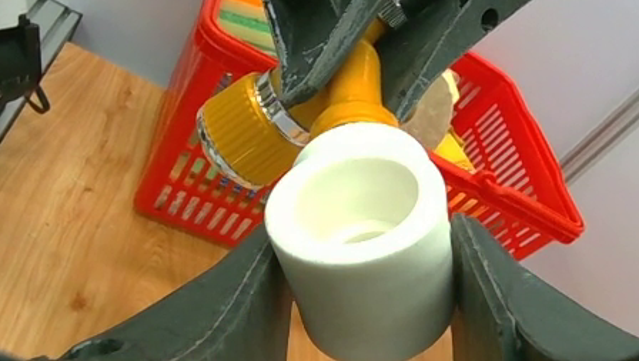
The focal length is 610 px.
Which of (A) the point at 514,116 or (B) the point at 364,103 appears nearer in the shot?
(B) the point at 364,103

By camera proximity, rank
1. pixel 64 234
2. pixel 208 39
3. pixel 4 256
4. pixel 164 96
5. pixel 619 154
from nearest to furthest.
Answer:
pixel 208 39 < pixel 4 256 < pixel 64 234 < pixel 164 96 < pixel 619 154

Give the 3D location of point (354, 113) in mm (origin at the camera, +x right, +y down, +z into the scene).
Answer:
(10, -18, 162)

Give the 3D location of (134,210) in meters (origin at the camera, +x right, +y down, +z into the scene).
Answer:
(-0.184, 0.030, 0.635)

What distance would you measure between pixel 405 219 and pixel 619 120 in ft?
2.959

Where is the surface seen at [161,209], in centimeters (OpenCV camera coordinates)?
(-15.4, 2.8, 62.4)

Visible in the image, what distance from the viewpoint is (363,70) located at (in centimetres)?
19.5

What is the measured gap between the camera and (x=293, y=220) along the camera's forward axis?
113 mm

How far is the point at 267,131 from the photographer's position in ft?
0.704

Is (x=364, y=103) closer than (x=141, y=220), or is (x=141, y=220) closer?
(x=364, y=103)

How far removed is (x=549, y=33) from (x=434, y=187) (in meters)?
0.792

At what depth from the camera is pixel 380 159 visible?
11.8 cm

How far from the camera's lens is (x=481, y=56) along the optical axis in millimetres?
843

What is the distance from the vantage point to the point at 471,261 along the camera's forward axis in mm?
113

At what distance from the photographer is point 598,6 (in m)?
0.790

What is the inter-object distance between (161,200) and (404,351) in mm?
522

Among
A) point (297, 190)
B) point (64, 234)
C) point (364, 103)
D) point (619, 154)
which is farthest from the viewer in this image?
point (619, 154)

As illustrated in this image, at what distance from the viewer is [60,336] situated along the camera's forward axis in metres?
0.507

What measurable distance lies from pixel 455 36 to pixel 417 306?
0.414ft

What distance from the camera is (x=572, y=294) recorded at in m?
0.861

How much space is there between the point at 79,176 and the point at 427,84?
0.504 m

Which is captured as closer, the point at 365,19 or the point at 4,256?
the point at 365,19

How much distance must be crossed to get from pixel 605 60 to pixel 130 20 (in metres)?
0.656
